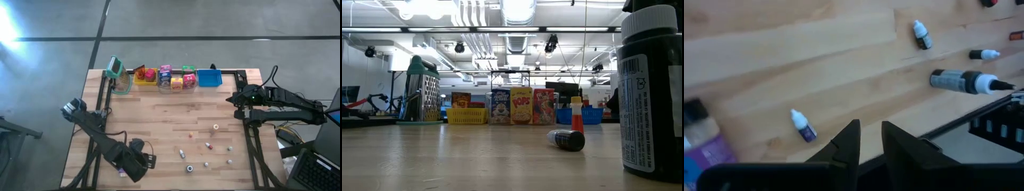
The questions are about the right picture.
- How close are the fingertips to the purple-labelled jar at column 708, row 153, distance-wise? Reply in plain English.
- The distance separating the purple-labelled jar at column 708, row 153 from the fingertips is 17.0cm.
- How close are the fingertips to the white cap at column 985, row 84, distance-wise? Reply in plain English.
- The distance separating the white cap at column 985, row 84 from the fingertips is 20.9cm.
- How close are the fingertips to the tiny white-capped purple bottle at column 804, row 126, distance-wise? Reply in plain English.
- The distance separating the tiny white-capped purple bottle at column 804, row 126 from the fingertips is 14.0cm.
